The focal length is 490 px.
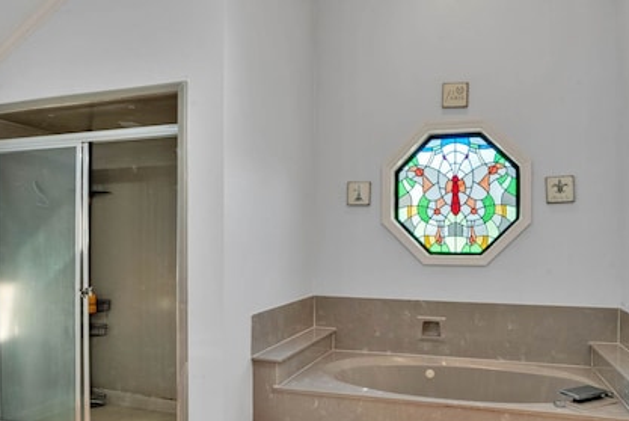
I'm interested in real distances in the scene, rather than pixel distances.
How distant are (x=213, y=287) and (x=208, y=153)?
65cm

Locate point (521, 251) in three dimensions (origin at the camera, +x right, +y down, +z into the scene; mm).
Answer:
(1286, 257, 3021)

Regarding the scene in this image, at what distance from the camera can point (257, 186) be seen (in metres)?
2.69

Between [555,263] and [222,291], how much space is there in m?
2.01

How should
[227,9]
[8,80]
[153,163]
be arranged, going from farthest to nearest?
1. [153,163]
2. [8,80]
3. [227,9]

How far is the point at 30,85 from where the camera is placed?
285 centimetres

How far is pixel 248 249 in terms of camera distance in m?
2.58

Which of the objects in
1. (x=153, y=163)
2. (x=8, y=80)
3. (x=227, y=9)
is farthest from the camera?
(x=153, y=163)

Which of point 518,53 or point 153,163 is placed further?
point 153,163

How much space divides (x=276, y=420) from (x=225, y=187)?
4.08 ft

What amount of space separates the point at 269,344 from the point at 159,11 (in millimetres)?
1848

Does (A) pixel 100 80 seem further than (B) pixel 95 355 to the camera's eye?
No

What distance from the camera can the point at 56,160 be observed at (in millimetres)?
2915

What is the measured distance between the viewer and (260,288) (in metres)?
2.71

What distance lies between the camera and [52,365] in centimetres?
286

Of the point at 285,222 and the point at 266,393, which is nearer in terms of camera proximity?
the point at 266,393

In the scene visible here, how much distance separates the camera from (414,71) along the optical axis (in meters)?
3.27

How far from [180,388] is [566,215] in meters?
2.41

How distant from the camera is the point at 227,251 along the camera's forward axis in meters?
2.37

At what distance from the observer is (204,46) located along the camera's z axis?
2446mm

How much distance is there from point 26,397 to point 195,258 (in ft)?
4.96

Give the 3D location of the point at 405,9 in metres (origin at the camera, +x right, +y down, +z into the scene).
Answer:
(0.60, -1.32, 3.32)

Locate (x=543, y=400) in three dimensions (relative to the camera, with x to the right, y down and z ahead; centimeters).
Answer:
(132, 110, 275)
